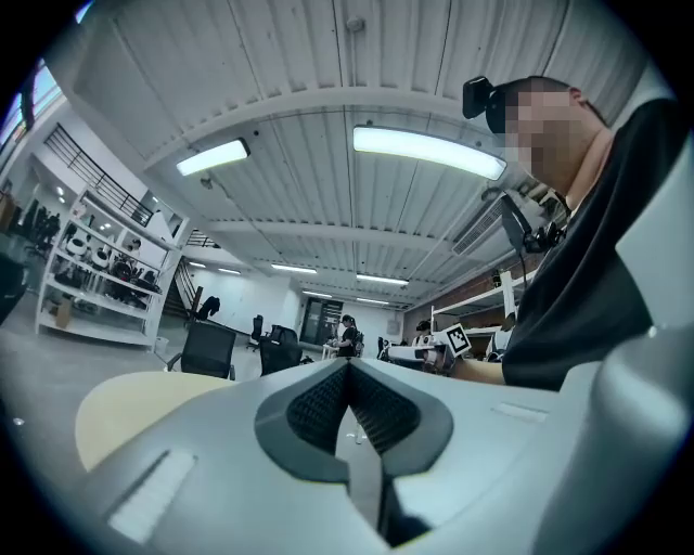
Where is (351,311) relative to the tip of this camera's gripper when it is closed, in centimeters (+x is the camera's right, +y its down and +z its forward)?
(18.6, 109.1, 509.8)

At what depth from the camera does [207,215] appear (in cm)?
281.5

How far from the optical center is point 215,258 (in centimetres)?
452.8

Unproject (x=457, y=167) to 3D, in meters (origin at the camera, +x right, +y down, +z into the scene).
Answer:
(0.866, -0.851, 0.985)

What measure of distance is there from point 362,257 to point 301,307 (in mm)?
2748

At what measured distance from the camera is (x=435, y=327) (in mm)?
3047

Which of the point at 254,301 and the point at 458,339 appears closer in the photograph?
the point at 458,339

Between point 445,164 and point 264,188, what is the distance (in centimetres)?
224.6

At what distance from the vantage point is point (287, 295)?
4729 millimetres

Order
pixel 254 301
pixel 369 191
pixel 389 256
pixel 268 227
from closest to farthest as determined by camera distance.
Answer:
pixel 369 191 → pixel 268 227 → pixel 389 256 → pixel 254 301

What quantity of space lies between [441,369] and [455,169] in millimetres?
1891

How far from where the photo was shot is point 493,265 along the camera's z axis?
2.091 m

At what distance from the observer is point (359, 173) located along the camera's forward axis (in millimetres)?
1666

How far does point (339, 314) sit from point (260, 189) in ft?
12.949

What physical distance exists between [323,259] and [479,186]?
3.482 m

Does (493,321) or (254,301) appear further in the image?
(254,301)

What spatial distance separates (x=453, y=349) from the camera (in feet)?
0.974

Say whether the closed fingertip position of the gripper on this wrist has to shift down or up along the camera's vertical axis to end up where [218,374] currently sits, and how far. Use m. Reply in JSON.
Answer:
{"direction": "down", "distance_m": 0.882}

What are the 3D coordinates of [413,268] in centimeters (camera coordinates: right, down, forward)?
(158.9, -19.2, 365.4)

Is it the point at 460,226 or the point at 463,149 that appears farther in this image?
the point at 460,226

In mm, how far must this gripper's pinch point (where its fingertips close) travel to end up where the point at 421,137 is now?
1366

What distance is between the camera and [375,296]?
16.295ft

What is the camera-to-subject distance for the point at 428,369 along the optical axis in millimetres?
318

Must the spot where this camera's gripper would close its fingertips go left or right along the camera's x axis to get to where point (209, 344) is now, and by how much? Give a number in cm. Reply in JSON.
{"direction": "left", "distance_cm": 134.9}

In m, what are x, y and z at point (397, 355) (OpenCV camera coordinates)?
(0.110, 0.169, 0.321)

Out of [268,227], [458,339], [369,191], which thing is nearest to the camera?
[458,339]

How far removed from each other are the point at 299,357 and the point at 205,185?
2.345m
